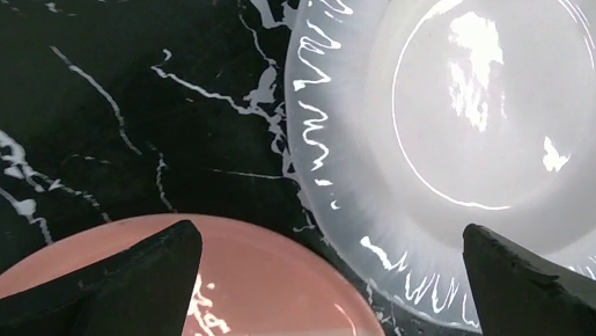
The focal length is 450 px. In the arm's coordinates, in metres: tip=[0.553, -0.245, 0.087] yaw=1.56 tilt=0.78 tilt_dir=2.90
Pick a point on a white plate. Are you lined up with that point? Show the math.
White plate: pixel (475, 79)
Going straight down, the gripper lands at: (319, 217)
Offset right in the picture ≈ 0.077 m
Offset up in the picture ≈ 0.058 m
Picture right, in the arm's axes = (cos(yaw), sin(yaw)) = (cos(1.56), sin(1.56)) = (0.011, 1.000)
Picture up, in the arm's axes = (-sin(yaw), cos(yaw)) = (-1.000, 0.011)
Move = offset right · picture right + offset up · picture up = 0.077 · (0.011, 1.000) + 0.058 · (-1.000, 0.011) = (-0.057, 0.078) m
New position = tip + move = (0.553, -0.245) + (-0.057, 0.078) = (0.496, -0.167) m
Distance to move = √((-0.057)² + 0.078²) = 0.097 m
Lined up (within 0.02 m)? 0.097 ≥ 0.02, so no
